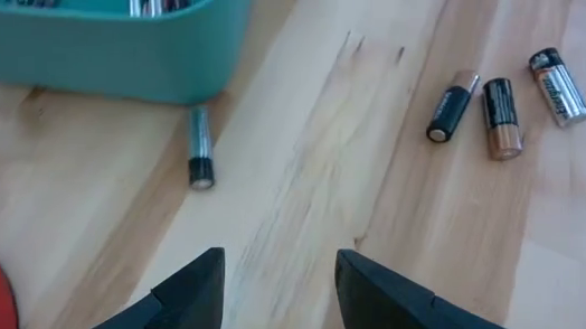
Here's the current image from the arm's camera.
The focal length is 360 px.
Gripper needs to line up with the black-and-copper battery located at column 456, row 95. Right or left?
Right.
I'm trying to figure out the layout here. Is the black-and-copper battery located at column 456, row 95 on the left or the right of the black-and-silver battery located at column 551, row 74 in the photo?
Left.
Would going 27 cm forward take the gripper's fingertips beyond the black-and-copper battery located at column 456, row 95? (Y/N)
Y.
